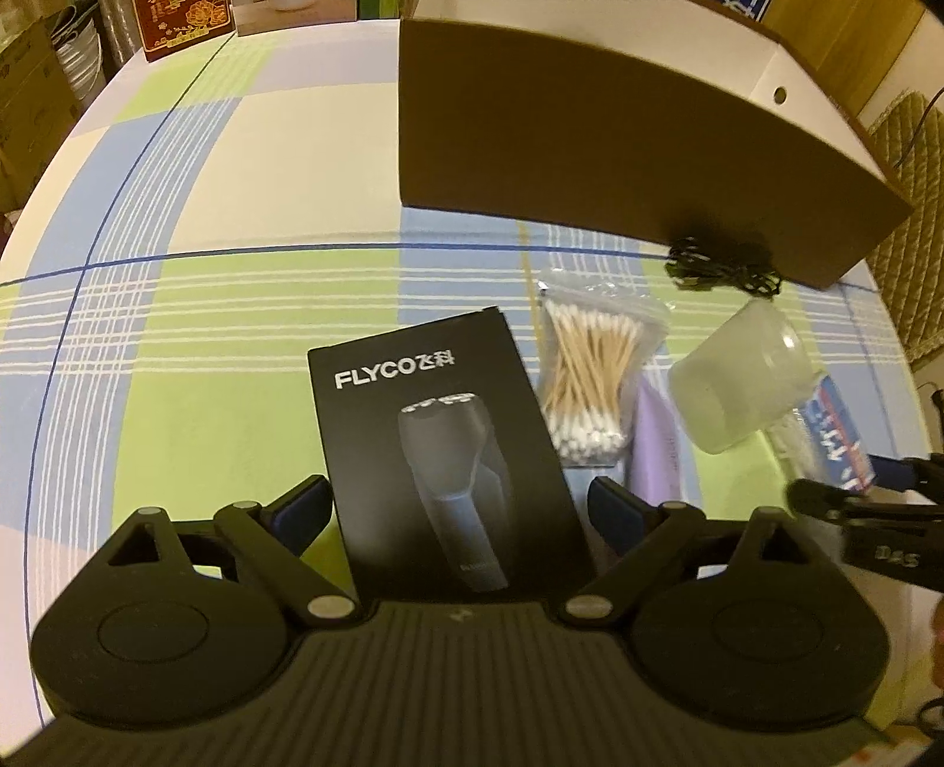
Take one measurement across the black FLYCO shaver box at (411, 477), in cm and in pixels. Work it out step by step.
True size ≈ 7.6 cm
Endpoints: (335, 496), (551, 445)
Size in the image = √((551 − 335)² + (496 − 445)²) = 222 px
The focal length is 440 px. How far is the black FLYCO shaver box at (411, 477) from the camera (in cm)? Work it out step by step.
Distance from the camera = focal length × true size ÷ size in the image = 440 × 7.6 ÷ 222 = 15.1 cm
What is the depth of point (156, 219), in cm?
22.7
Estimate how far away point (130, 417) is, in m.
0.18
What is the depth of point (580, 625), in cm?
5.6
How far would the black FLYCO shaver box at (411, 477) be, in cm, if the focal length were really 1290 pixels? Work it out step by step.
Distance from the camera = focal length × true size ÷ size in the image = 1290 × 7.6 ÷ 222 = 44.2 cm
